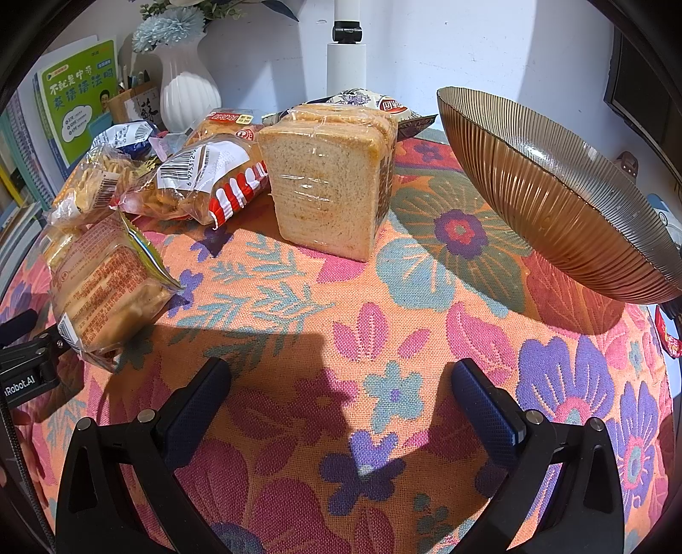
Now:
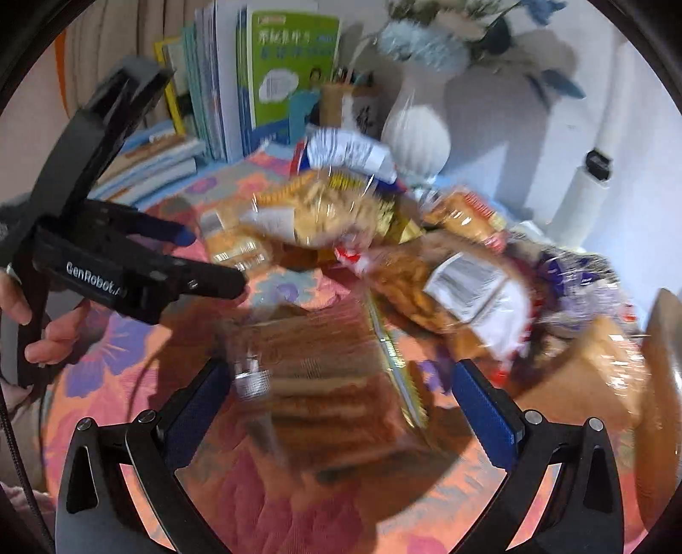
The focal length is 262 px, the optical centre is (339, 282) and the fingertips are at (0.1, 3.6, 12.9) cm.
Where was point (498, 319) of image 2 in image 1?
[209, 172]
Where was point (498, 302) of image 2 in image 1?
[206, 161]
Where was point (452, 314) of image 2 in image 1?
[181, 191]
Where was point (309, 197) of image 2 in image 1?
[82, 180]
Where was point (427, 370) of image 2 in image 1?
[197, 248]
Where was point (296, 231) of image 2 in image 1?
[78, 206]
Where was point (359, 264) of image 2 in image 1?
[127, 205]
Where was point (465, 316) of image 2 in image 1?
[191, 186]
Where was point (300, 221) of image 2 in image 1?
[78, 198]
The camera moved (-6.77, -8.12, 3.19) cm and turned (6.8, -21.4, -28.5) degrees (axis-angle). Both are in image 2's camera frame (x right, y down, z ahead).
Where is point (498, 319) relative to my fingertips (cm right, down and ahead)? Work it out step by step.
Match in image 1: (209, 172)
Lens distortion: too large to triangulate
Estimated depth ≈ 11.5 cm
Right of the camera ≈ 8.2 cm
Down from the camera ≈ 1.9 cm
From the fingertips = (right, down, depth) - fingertips = (8.2, 1.9, 11.5) - (0.1, 3.6, 12.9) = (8.1, -1.7, -1.4) cm
Between the fingers? no
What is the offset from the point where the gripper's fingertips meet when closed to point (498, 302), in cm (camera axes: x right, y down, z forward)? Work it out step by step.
Match in image 1: (206, 161)
Lens distortion: too large to triangulate
Estimated depth ≈ 11.6 cm
Right of the camera ≈ 8.2 cm
Down from the camera ≈ 1.0 cm
From the fingertips = (right, down, depth) - fingertips = (8.2, 1.0, 11.6) - (0.1, 3.6, 12.9) = (8.1, -2.6, -1.3) cm
Between the fingers? no
